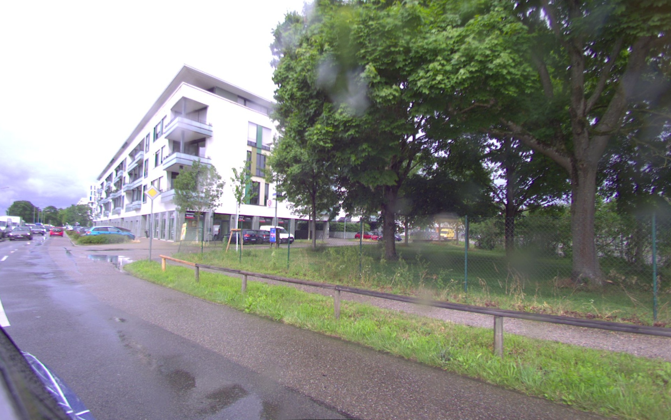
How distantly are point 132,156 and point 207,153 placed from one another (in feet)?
116

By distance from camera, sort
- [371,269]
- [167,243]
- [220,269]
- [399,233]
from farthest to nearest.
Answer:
[167,243]
[399,233]
[371,269]
[220,269]

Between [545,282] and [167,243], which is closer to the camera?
[545,282]

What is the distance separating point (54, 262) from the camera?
14.8m

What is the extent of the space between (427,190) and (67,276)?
14894mm

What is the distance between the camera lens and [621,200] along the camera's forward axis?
546 inches

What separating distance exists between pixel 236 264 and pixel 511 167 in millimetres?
18736

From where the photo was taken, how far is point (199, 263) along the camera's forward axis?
15012 millimetres

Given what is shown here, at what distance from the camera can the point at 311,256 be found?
20201 millimetres

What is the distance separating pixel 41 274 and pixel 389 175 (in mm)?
10779

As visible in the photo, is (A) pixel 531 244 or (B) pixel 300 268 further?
(A) pixel 531 244

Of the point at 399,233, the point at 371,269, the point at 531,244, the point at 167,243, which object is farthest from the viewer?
the point at 167,243

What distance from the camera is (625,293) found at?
8765 mm

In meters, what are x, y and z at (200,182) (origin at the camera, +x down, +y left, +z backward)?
(-2.25, 11.52, -30.97)

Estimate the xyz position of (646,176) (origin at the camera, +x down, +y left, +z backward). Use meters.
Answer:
(-1.24, -12.54, -13.84)

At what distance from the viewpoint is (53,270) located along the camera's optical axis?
11931 mm

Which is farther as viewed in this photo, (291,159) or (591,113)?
(291,159)

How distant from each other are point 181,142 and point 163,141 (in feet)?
24.8

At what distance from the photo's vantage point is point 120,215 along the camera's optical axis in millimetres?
67847

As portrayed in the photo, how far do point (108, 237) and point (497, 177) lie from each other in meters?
36.1

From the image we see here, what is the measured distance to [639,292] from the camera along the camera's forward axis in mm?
8867

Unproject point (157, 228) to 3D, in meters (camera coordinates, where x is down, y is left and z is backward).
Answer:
(2.23, 20.26, -40.94)

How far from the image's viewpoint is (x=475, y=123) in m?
6.66
